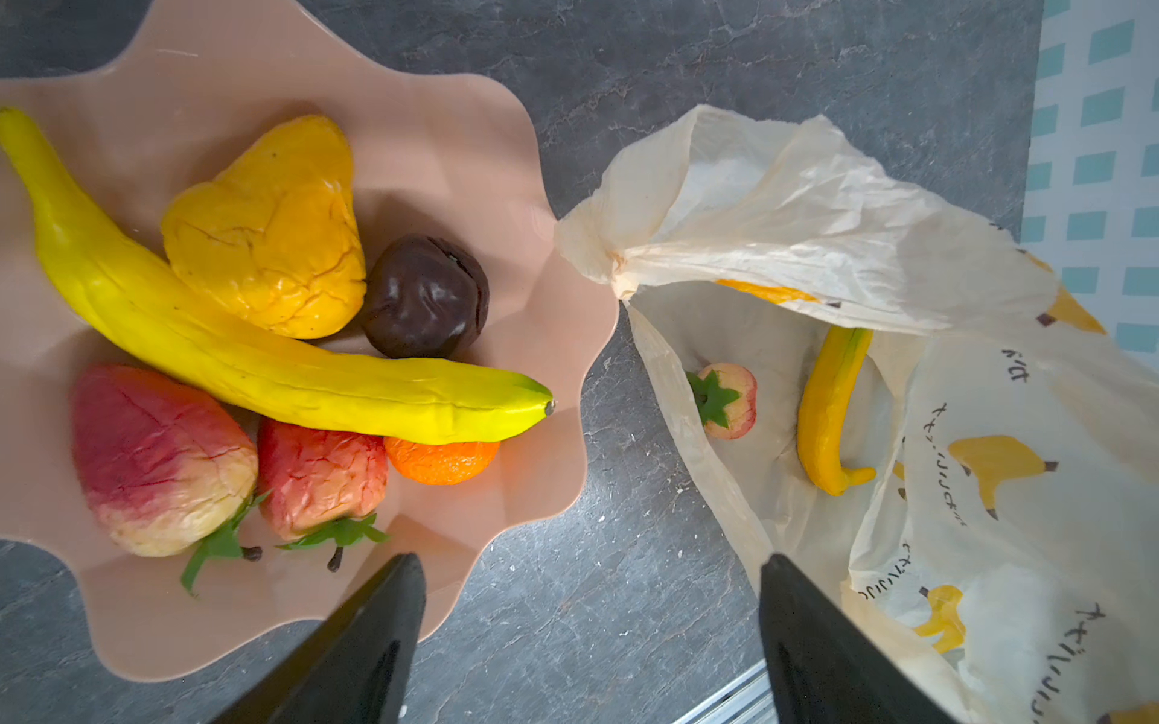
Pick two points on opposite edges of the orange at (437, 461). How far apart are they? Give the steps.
Real size ≈ 4.6 cm
Opposite edges: (390, 460), (488, 464)
Size in the image = sqrt((488 - 390)^2 + (464 - 460)^2) = 98 px
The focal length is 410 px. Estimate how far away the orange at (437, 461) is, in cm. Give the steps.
Distance = focal length * real size / size in the image = 410 * 4.6 / 98 = 19.2 cm
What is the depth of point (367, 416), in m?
0.169
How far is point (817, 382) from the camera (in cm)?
35.0
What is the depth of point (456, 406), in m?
0.165
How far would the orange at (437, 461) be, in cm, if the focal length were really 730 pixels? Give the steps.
Distance = focal length * real size / size in the image = 730 * 4.6 / 98 = 34.3 cm
